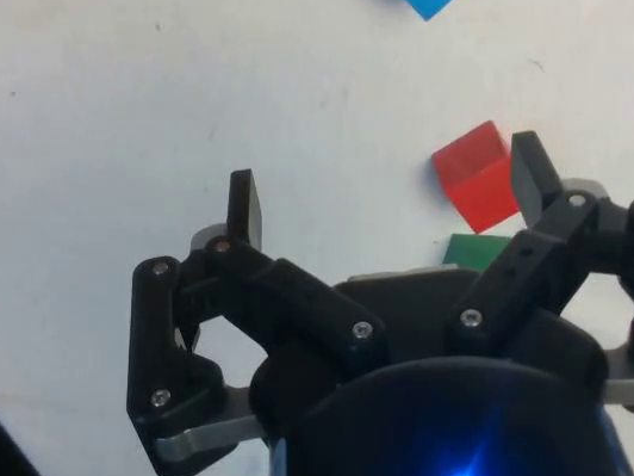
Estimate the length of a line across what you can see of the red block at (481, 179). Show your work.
Real span: about 6.7 cm
Edge pixels: (457, 138), (505, 218)
Span in the image = sqrt((505 - 457)^2 + (218 - 138)^2) = 93 px
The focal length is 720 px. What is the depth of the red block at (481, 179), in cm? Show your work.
Depth = focal length * real span / span in the image = 720 * 6.7 / 93 = 51.9 cm
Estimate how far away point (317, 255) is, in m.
0.601
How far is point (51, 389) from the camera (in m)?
0.703
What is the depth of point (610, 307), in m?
0.645
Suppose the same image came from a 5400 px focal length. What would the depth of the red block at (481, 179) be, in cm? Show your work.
Depth = focal length * real span / span in the image = 5400 * 6.7 / 93 = 389.0 cm
